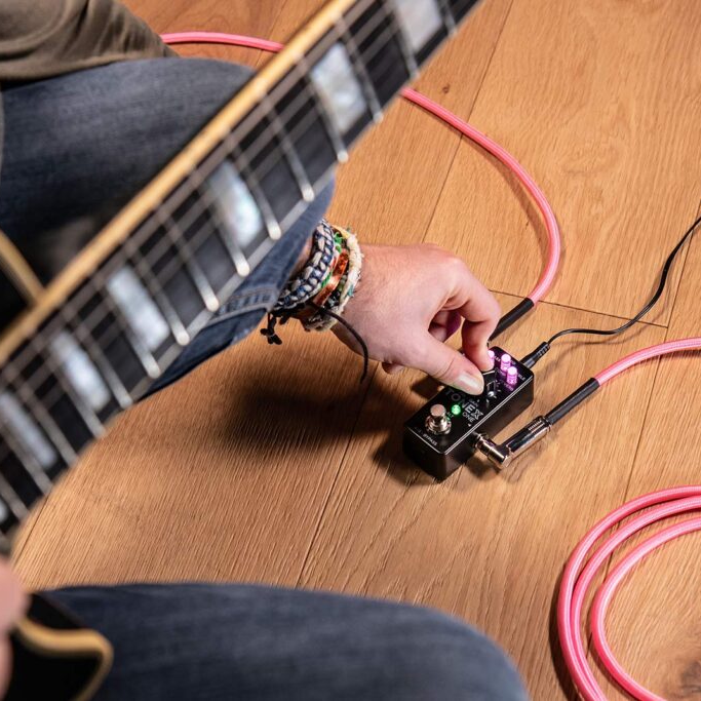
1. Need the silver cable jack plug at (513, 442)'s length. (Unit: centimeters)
4.9 cm
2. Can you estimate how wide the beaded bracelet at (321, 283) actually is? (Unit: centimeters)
6.4 cm
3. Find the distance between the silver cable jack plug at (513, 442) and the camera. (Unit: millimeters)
995 mm
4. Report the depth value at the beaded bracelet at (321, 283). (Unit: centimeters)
94.0 cm
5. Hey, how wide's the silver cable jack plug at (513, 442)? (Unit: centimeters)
1.3 cm
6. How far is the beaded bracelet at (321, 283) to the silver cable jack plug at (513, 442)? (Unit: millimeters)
175 mm
